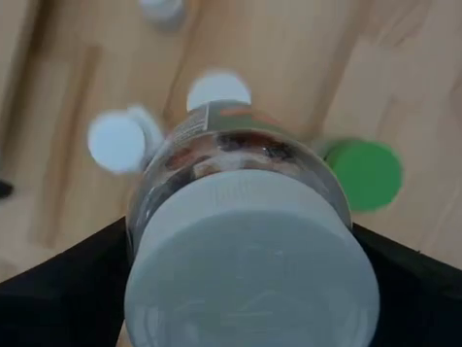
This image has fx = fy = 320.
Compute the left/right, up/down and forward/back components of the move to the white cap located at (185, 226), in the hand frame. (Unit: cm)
1.4 to the left / 2.7 up / 4.5 back
